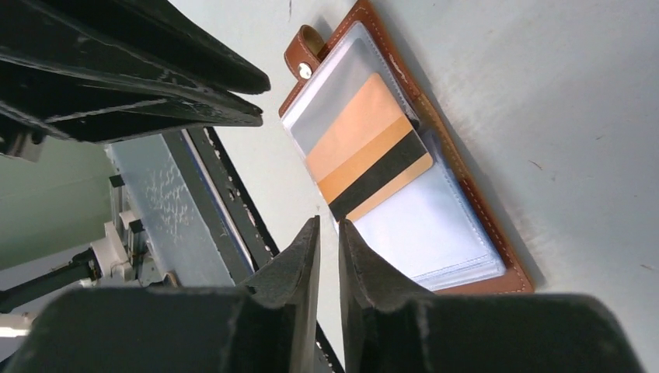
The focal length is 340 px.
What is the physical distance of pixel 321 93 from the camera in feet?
0.625

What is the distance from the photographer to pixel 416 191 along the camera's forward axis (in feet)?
0.541

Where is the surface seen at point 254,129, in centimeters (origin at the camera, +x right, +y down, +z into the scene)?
(-6.6, -4.8, 28.3)

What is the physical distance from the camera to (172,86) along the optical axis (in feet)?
0.389

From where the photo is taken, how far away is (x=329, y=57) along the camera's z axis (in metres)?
0.179

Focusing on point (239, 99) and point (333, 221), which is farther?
point (333, 221)

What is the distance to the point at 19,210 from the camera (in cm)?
137.0

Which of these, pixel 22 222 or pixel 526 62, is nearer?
pixel 526 62

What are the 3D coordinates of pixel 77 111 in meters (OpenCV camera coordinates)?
(-0.097, -0.029, 0.126)

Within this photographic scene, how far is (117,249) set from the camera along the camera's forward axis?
94.3cm

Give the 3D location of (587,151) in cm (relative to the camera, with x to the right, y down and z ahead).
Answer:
(9.1, -1.2, 11.8)

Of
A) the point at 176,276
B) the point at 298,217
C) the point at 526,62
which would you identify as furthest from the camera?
the point at 176,276

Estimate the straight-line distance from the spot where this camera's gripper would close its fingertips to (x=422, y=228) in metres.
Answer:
0.050

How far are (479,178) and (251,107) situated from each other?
105 mm

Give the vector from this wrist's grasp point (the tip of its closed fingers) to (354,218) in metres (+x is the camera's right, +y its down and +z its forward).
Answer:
(0.015, 0.002, 0.054)

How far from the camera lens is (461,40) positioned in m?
0.139

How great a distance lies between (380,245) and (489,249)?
0.065 metres

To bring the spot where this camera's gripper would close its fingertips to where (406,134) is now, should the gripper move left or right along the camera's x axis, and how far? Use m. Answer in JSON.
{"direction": "right", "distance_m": 0.036}

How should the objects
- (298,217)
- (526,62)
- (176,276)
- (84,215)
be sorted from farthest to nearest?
1. (84,215)
2. (176,276)
3. (298,217)
4. (526,62)

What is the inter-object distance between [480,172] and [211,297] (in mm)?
141

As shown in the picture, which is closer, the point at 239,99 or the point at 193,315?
the point at 193,315

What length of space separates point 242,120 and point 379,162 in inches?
2.86

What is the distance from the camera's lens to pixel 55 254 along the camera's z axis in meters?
1.713

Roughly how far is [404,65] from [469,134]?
0.144ft

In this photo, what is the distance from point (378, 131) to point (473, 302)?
14.4cm

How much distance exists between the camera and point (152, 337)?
0.100 feet

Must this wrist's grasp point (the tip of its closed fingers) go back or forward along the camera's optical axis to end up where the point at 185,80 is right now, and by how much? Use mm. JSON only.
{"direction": "back", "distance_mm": 28}
